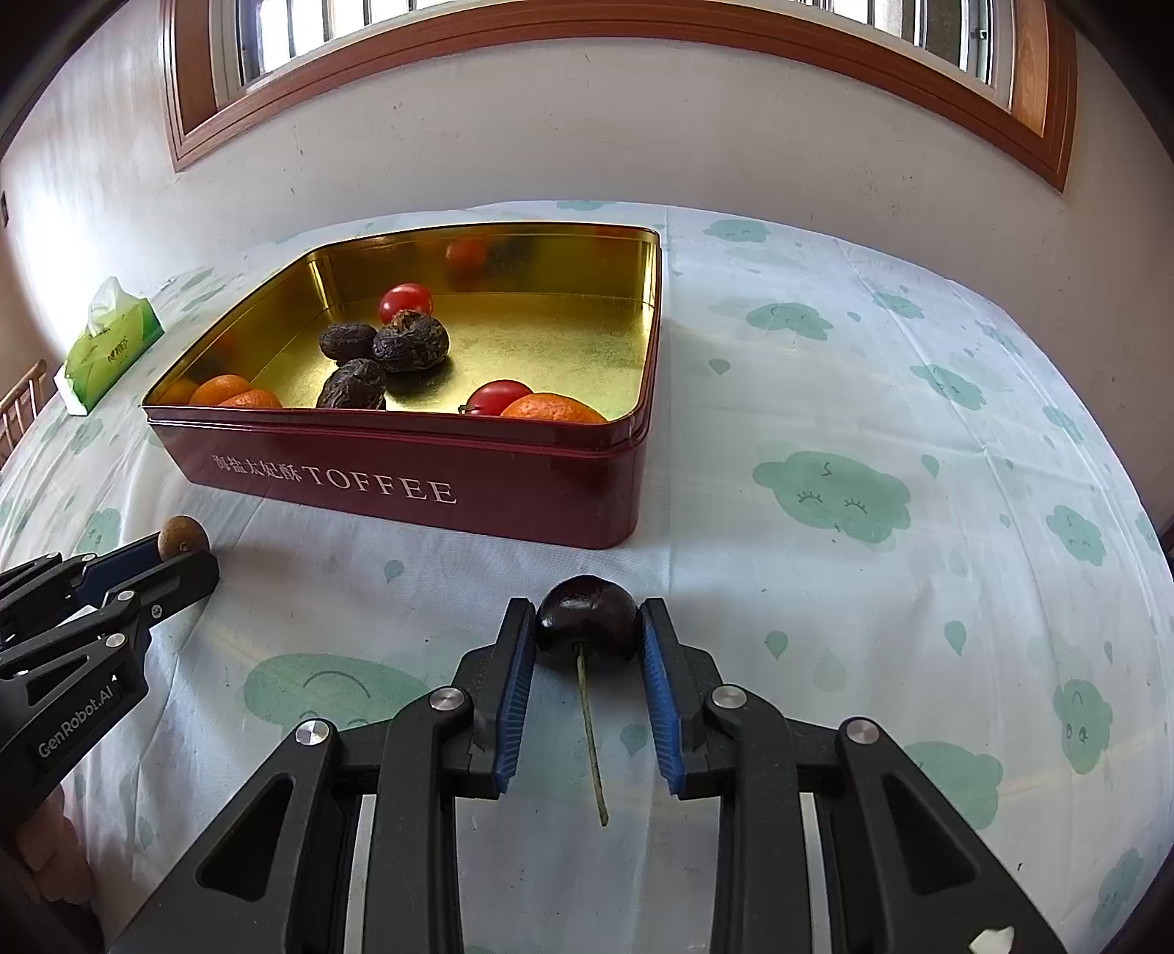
Is the dark cherry's width bigger than 5 cm? -> no
Could you tell me how long the dark cherry is in the real world? -> 2.7 cm
If I'm looking through this camera, how far away is the dark cherry? -> 10.9 cm
